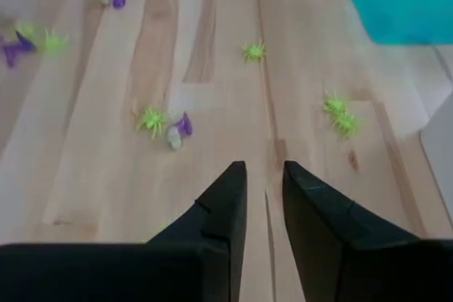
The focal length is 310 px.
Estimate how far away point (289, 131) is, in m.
0.296
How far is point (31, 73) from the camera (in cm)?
30.8
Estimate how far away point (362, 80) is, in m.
0.339
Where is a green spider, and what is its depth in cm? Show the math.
Pixel: (153, 119)
Endpoints: (137, 116), (162, 127)
Size in the image = √((162 − 137)² + (127 − 116)²) = 27 px
Real size ≈ 2.6 cm
Distance from the camera = focal length × real size / size in the image = 310 × 2.6 / 27 = 29.9 cm
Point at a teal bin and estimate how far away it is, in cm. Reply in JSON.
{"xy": [417, 16], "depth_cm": 34.1}
